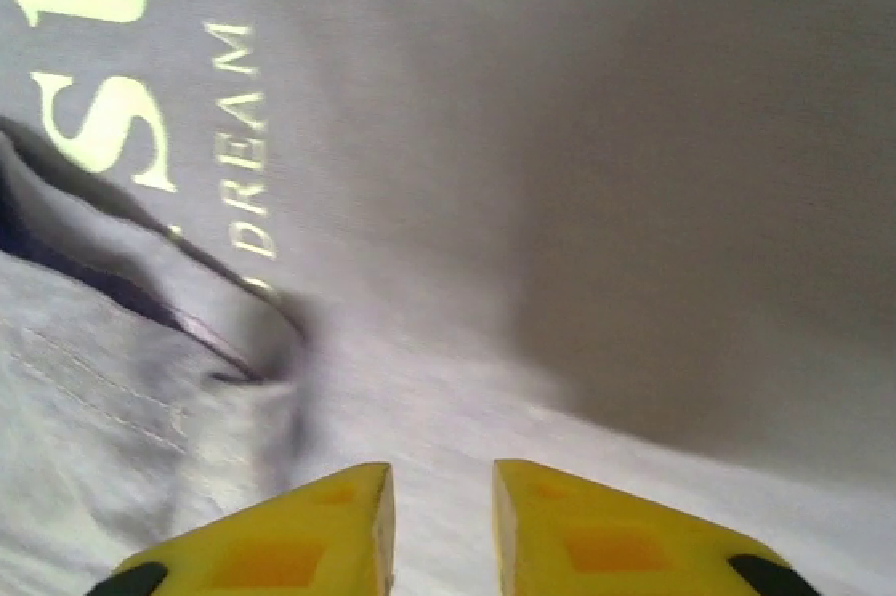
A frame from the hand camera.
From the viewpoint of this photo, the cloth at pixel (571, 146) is 0.087 m away.
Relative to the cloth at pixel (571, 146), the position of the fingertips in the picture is lower.
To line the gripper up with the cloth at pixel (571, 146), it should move 0.018 m right and 0.048 m up.
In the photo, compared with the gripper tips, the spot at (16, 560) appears lower.
